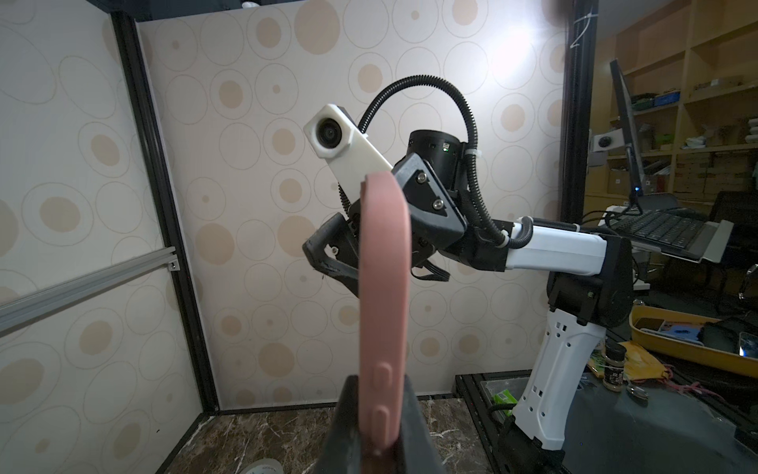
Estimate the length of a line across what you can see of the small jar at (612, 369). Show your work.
Physical span ≈ 11.6 cm
Edges: (611, 390), (615, 342)
Span in pixels = sqrt((615 - 611)^2 + (390 - 342)^2) = 48 px
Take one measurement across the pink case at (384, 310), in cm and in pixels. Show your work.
Physical span ≈ 1.0 cm
Edges: (360, 309), (407, 311)
Span in pixels = sqrt((407 - 360)^2 + (311 - 309)^2) = 47 px
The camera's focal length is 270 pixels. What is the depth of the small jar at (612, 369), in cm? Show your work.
Distance = focal length * physical span / span in pixels = 270 * 11.6 / 48 = 65.2 cm
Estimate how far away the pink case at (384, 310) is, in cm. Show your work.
Distance = focal length * physical span / span in pixels = 270 * 1.0 / 47 = 5.7 cm
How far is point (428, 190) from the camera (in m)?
0.192
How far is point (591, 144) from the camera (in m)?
0.624
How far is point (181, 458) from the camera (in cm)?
60.8
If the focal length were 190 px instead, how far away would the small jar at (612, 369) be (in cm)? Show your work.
Distance = focal length * physical span / span in pixels = 190 * 11.6 / 48 = 45.9 cm
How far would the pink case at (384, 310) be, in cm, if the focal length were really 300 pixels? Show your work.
Distance = focal length * physical span / span in pixels = 300 * 1.0 / 47 = 6.4 cm
